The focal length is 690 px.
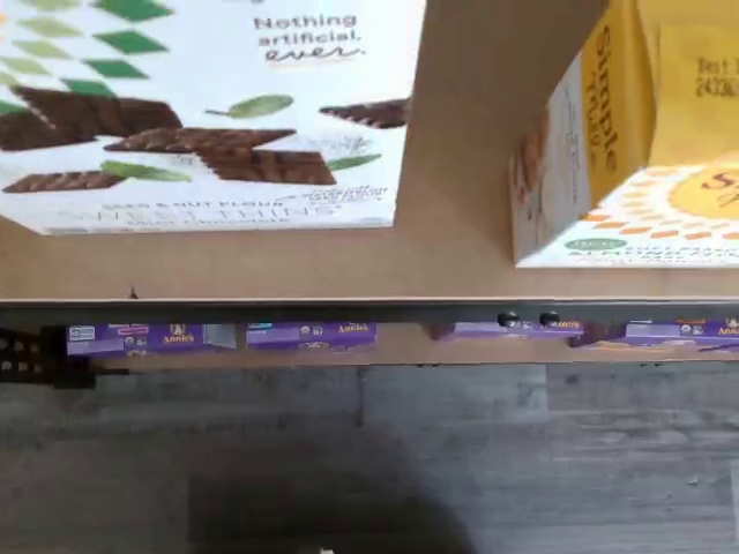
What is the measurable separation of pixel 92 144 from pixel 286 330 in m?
0.557

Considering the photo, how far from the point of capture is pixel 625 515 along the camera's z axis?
0.969 metres

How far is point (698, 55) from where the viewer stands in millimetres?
155

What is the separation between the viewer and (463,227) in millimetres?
290

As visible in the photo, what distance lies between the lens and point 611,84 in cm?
17.1

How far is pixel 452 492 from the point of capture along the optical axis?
97.2 cm

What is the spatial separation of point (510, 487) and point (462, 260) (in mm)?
757

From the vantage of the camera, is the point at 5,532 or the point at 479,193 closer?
the point at 479,193

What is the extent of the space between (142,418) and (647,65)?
0.950m

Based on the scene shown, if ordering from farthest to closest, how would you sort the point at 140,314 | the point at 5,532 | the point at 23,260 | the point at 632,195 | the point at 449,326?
1. the point at 5,532
2. the point at 449,326
3. the point at 140,314
4. the point at 23,260
5. the point at 632,195

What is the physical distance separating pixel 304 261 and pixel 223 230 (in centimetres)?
3.5

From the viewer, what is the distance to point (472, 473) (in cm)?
97.5

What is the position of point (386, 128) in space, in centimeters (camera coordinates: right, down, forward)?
(0.2, -4.1, 17.8)

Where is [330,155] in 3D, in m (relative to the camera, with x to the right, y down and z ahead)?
(-0.013, -0.037, 0.193)

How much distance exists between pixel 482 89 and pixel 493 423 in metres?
0.747

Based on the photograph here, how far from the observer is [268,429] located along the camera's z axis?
0.986 m

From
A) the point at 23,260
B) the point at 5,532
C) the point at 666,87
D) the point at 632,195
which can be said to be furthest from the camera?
the point at 5,532

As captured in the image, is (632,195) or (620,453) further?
(620,453)

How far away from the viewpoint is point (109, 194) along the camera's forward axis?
224 mm

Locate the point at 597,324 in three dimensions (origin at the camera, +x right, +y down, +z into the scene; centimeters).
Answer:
(26.0, 4.2, 83.2)

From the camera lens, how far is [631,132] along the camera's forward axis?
16.0 centimetres

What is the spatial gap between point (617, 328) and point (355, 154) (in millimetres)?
635

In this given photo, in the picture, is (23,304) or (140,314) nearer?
(23,304)
